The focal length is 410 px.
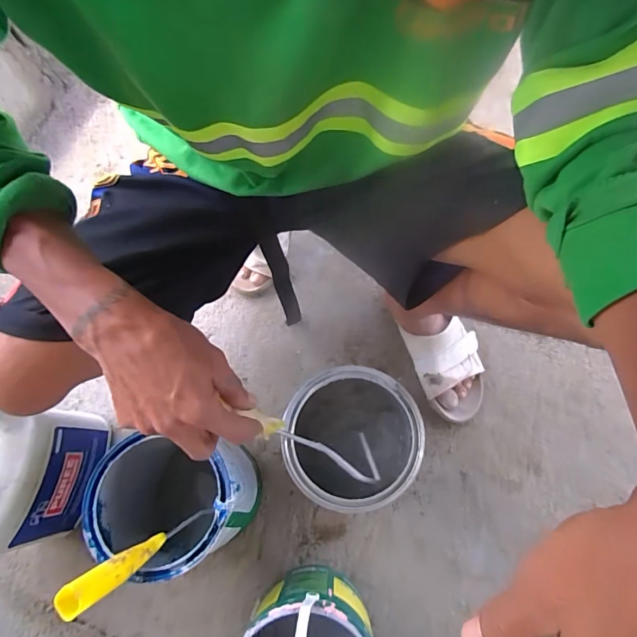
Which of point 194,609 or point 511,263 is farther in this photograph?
point 194,609

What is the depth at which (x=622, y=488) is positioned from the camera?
0.606m

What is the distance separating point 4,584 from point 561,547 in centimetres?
79.2

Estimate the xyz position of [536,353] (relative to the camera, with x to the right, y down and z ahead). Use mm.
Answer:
(381, 62, 695)

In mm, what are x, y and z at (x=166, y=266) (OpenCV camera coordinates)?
(-175, -59, 481)

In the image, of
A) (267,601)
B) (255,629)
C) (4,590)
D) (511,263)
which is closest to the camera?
(511,263)

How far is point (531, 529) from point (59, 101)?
1.207 m

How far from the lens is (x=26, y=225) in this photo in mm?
277

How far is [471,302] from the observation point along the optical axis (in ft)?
1.410

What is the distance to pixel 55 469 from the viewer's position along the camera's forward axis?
544mm

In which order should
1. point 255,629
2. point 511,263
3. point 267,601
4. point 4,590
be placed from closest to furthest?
point 511,263
point 255,629
point 267,601
point 4,590

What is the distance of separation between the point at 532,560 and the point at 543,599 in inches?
0.55

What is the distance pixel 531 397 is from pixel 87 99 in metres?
1.068

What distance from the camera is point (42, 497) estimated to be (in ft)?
1.732

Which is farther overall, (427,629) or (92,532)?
(427,629)

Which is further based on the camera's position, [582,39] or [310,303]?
[310,303]

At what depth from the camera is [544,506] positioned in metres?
0.615

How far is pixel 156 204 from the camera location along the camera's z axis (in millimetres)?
480

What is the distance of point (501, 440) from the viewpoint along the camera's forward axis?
656 millimetres

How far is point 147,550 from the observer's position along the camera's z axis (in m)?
0.445

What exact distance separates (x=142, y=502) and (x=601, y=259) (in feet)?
2.052

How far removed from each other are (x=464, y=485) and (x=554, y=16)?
60.8 cm

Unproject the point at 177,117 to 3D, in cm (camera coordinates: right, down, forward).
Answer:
(-10.8, -15.4, 32.4)
